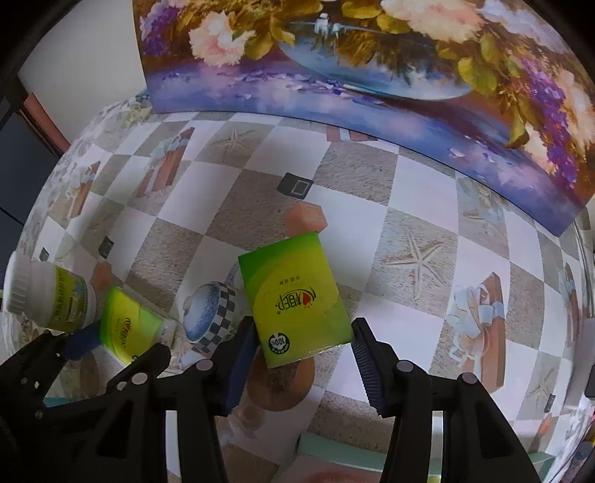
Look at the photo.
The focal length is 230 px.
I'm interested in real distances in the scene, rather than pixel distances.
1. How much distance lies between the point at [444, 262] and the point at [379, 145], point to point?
Around 12.0 cm
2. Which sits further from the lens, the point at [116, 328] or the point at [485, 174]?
The point at [485, 174]
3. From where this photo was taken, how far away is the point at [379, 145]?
Around 18.3 cm
